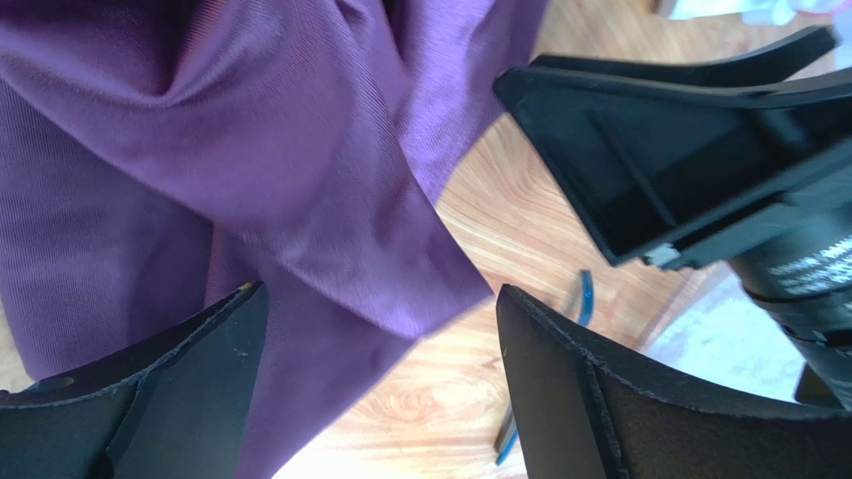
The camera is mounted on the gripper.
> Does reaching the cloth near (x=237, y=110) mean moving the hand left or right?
left
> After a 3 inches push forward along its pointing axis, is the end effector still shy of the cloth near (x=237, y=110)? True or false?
false
